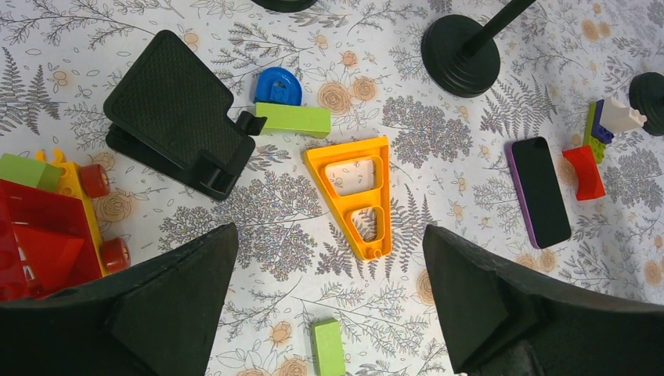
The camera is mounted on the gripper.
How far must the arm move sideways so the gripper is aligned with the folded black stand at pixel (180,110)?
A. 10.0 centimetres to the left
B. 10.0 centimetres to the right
A
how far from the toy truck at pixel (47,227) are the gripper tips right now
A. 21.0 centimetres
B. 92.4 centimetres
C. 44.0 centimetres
A
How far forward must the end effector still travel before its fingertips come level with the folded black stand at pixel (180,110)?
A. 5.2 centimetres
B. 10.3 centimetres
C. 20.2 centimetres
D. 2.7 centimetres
B
